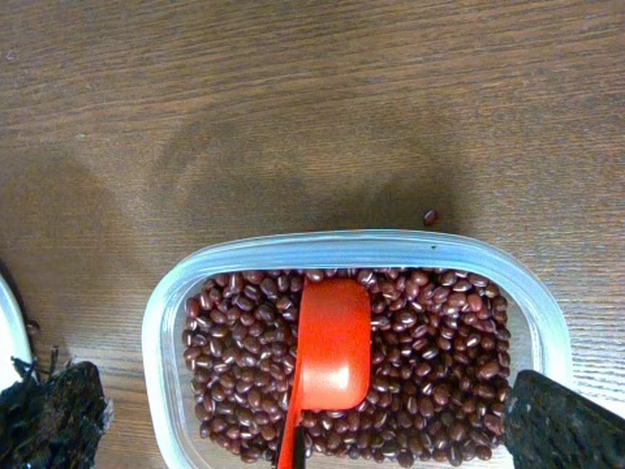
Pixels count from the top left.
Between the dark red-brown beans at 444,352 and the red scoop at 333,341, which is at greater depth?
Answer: the dark red-brown beans
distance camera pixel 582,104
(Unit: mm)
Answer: 189 millimetres
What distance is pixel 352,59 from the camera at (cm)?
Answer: 21.1 centimetres
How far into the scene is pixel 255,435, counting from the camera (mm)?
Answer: 191 millimetres
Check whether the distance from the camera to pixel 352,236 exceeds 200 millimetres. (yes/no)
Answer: no
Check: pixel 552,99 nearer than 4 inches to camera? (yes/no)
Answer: no
